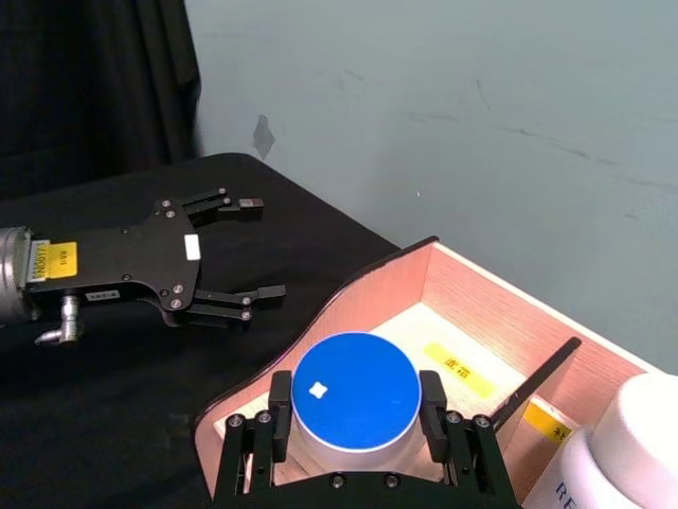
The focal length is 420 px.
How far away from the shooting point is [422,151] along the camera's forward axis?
46.1cm

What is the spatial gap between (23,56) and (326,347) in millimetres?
860

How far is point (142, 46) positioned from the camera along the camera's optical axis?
74.4cm

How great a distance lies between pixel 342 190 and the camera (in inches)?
23.34

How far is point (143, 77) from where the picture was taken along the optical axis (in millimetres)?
763

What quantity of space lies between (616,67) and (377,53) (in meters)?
0.242

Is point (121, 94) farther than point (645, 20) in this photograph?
Yes

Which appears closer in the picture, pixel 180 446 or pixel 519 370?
pixel 519 370

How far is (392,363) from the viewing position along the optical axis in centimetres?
15.4

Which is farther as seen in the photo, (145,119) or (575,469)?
(145,119)

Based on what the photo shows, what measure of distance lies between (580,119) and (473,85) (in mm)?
102

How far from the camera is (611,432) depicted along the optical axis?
0.416ft

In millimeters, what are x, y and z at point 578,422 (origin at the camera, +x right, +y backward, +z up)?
(145, -247, -100)

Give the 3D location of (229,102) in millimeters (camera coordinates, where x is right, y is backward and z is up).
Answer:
(-195, -760, 279)

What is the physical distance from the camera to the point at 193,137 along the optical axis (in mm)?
943

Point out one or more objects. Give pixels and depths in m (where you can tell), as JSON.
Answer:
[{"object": "flat blue lid", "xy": [355, 393]}, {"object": "box", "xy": [396, 299], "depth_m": 0.296}]

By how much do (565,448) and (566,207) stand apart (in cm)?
26.3

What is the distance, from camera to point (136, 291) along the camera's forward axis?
25.9 cm
